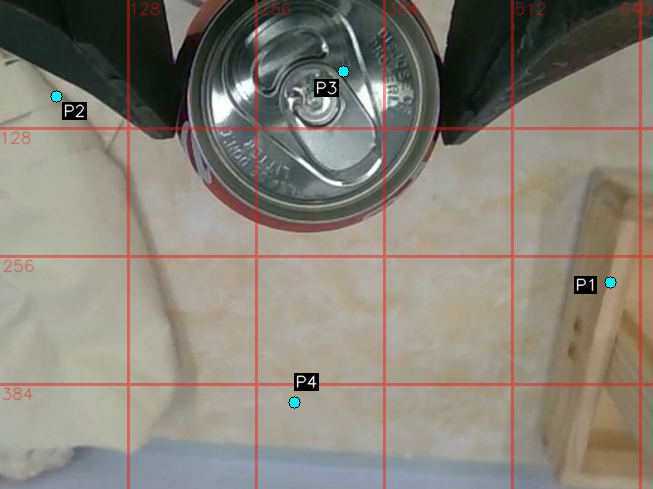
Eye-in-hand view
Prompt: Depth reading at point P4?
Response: 513 millimeters

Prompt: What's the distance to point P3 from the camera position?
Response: 124 millimeters

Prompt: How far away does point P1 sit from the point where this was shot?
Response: 385 millimeters

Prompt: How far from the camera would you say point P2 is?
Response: 387 millimeters

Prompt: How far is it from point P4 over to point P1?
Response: 268 millimeters

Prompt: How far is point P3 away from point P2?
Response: 331 millimeters

